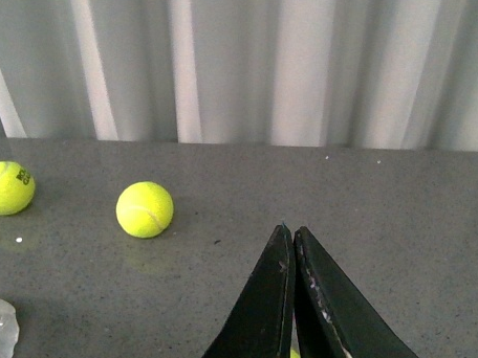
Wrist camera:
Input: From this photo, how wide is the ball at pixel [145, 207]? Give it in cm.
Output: It measures about 6.6 centimeters.
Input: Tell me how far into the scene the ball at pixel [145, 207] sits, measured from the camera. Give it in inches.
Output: It's 19.1 inches away.
